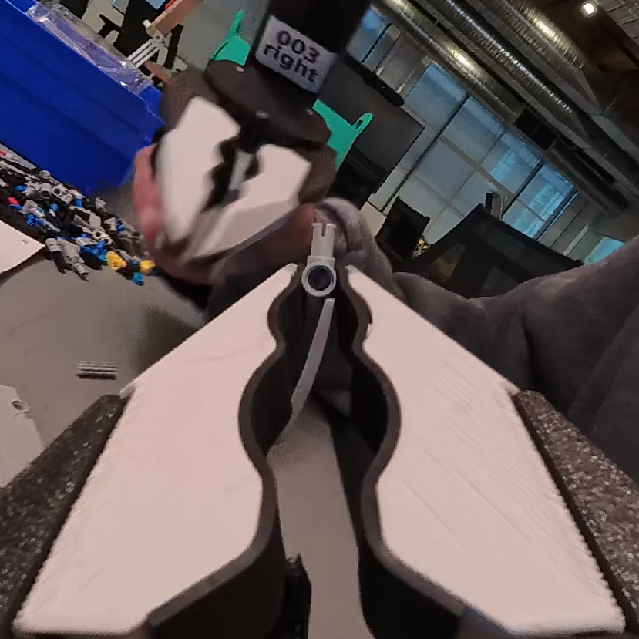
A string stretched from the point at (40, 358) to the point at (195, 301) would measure 20.7 cm.
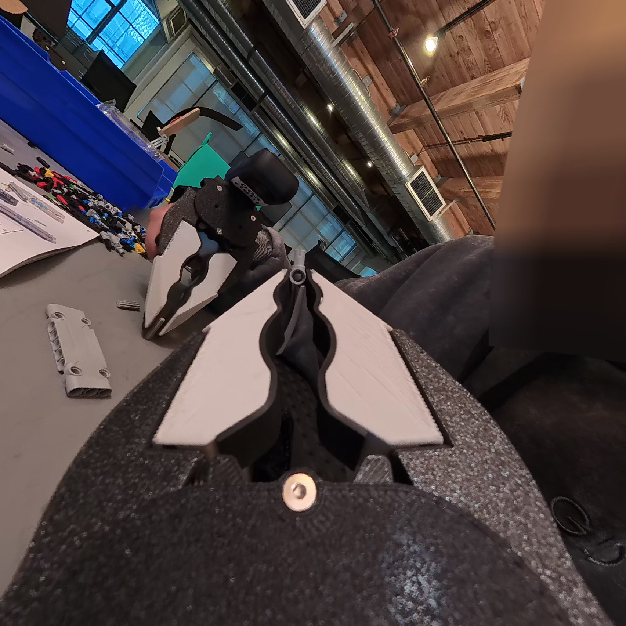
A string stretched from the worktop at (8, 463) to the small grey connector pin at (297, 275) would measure 13.9 cm.
